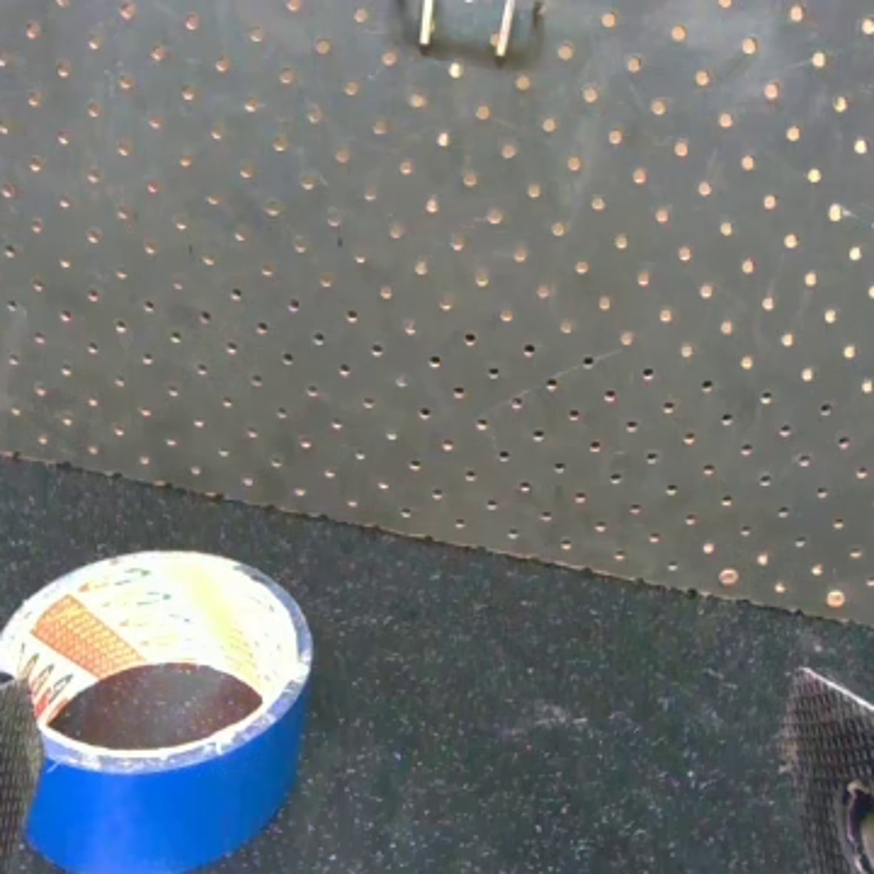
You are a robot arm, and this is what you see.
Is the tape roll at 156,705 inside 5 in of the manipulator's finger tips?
no
